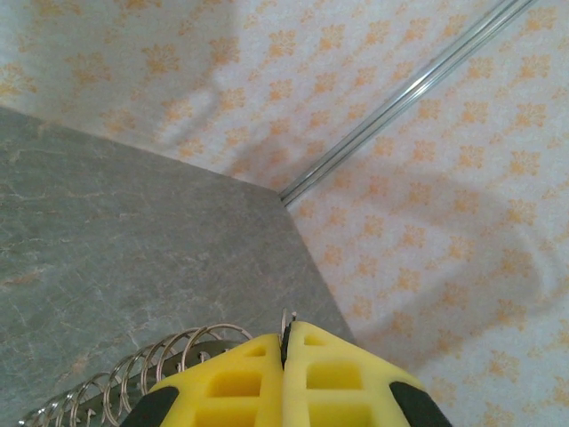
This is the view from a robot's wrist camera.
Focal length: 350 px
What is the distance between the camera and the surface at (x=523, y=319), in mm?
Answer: 622 mm
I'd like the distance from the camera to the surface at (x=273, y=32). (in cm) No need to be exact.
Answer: 54 cm
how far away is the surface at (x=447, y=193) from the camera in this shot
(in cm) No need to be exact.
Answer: 72 cm
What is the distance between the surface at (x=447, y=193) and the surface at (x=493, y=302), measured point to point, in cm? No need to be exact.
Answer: 23 cm
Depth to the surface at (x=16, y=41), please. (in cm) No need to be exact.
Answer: 40 cm
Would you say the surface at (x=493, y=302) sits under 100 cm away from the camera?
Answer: yes
